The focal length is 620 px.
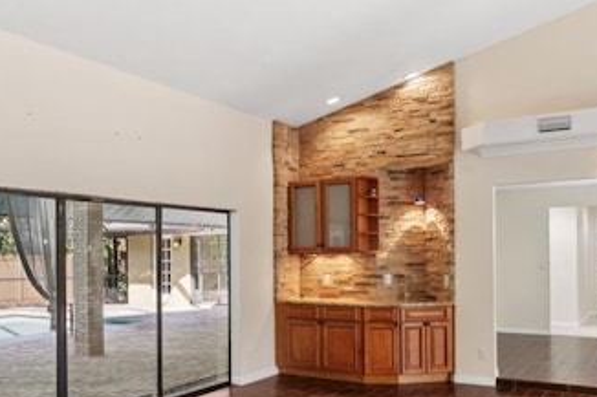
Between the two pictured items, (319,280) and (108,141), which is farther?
(319,280)

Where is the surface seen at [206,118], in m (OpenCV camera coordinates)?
(-1.04, -0.88, 6.93)

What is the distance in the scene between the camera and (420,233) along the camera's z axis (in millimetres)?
8259

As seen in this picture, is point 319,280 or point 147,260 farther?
point 319,280

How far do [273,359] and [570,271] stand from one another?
6.60m

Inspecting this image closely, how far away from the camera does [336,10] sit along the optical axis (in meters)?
5.63

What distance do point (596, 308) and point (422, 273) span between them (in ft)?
24.2

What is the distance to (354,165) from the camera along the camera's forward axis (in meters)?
8.27

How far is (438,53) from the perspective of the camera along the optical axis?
744cm

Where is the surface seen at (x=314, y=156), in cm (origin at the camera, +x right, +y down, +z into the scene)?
(19, -56, 862)

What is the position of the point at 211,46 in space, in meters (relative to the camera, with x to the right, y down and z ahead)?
(-0.80, -1.36, 5.70)

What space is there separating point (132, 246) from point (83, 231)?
0.62 metres

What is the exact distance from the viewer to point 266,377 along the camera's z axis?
7627 mm

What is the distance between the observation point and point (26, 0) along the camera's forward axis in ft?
14.1

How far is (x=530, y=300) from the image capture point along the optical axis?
11.5m

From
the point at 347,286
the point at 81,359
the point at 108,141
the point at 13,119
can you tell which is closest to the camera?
the point at 13,119

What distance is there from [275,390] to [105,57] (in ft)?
13.2

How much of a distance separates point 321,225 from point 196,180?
204cm

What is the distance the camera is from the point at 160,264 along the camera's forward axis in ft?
20.7

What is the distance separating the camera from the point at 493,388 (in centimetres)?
721

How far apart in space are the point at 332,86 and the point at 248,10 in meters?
2.38

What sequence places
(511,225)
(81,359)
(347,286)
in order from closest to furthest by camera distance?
1. (81,359)
2. (347,286)
3. (511,225)
